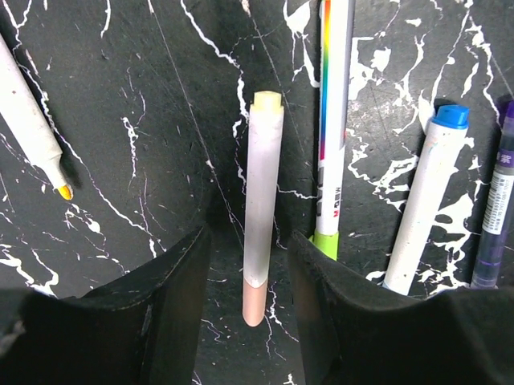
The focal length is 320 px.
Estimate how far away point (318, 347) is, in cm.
7.9
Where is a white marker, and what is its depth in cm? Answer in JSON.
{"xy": [448, 126], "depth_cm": 11.8}
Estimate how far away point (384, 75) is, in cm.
11.9
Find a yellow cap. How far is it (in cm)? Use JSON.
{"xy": [267, 100], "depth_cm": 11.6}
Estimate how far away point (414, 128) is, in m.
0.128
